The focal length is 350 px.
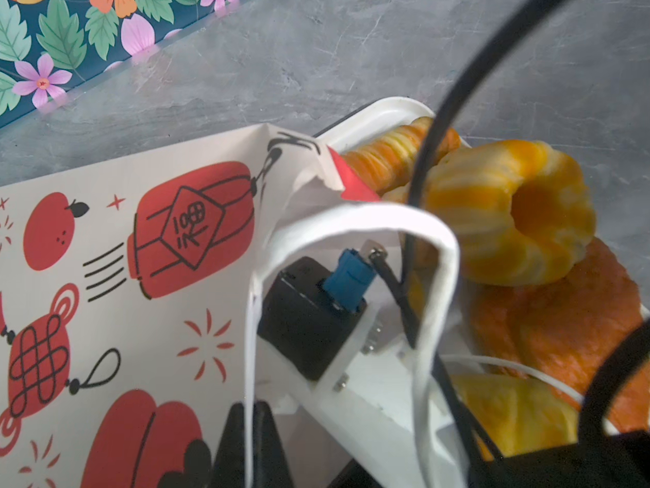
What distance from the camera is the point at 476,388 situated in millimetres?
227

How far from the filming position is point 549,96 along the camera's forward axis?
38.5 centimetres

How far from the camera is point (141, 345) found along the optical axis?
0.13 metres

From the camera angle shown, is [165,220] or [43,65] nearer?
[165,220]

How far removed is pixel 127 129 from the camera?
328mm

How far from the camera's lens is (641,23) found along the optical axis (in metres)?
0.43

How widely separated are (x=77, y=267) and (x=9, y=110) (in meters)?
0.34

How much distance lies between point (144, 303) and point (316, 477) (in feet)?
0.59

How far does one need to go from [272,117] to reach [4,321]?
10.93 inches

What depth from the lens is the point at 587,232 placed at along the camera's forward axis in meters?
0.24

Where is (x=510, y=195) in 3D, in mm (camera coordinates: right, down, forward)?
(105, -27, 229)

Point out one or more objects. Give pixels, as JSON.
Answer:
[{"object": "ring", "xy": [511, 212]}]

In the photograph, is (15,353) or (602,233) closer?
(15,353)

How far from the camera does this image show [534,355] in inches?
9.80

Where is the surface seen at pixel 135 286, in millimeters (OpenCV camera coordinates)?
(-84, 17, 139)

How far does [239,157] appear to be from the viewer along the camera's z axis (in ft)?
0.48

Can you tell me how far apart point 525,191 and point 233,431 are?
228 millimetres

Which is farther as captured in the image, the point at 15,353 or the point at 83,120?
the point at 83,120
